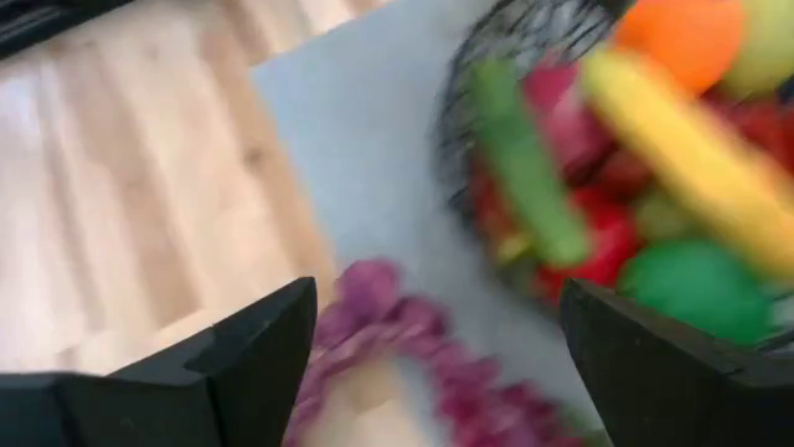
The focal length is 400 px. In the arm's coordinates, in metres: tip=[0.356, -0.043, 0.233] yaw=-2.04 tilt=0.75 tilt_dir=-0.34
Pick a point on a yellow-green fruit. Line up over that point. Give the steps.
Yellow-green fruit: pixel (762, 67)
Spot straight below the gripper: (444, 350)
Offset right in the image ≈ 0.212 m
Offset up in the image ≈ 0.166 m
Image right, in the arm's axes = (cos(yaw), sin(yaw)) = (cos(-2.04), sin(-2.04)) = (-0.452, -0.892)
Image up, in the arm's axes = (-sin(yaw), cos(yaw)) = (0.892, -0.452)
Move = offset right × image right + offset up × image up = 0.212 × (-0.452, -0.892) + 0.166 × (0.892, -0.452) = (0.052, -0.264) m
Goal = tip + move = (0.356, -0.043) + (0.052, -0.264) = (0.408, -0.307) m
Distance to move = √(0.052² + (-0.264)²) = 0.269 m
Lined up before moving (within 0.02 m)? 0.269 ≥ 0.02, so no
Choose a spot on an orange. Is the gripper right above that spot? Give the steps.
Orange: pixel (685, 32)
Spot straight below the gripper: (444, 350)
Offset right in the image ≈ 0.156 m
Offset up in the image ≈ 0.175 m
Image right, in the arm's axes = (cos(yaw), sin(yaw)) = (cos(-2.04), sin(-2.04)) = (-0.452, -0.892)
Image up, in the arm's axes = (-sin(yaw), cos(yaw)) = (0.892, -0.452)
Move = offset right × image right + offset up × image up = 0.156 × (-0.452, -0.892) + 0.175 × (0.892, -0.452) = (0.086, -0.218) m
Goal = tip + move = (0.356, -0.043) + (0.086, -0.218) = (0.442, -0.261) m
Distance to move = √(0.086² + (-0.218)²) = 0.234 m
Lined up (within 0.02 m)? 0.234 ≥ 0.02, so no
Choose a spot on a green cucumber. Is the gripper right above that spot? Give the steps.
Green cucumber: pixel (516, 157)
Spot straight below the gripper: (444, 350)
Offset right in the image ≈ 0.054 m
Offset up in the image ≈ 0.119 m
Image right, in the arm's axes = (cos(yaw), sin(yaw)) = (cos(-2.04), sin(-2.04)) = (-0.452, -0.892)
Image up, in the arm's axes = (-sin(yaw), cos(yaw)) = (0.892, -0.452)
Move = offset right × image right + offset up × image up = 0.054 × (-0.452, -0.892) + 0.119 × (0.892, -0.452) = (0.082, -0.102) m
Goal = tip + move = (0.356, -0.043) + (0.082, -0.102) = (0.438, -0.145) m
Distance to move = √(0.082² + (-0.102)²) = 0.131 m
Lined up (within 0.02 m)? 0.131 ≥ 0.02, so no
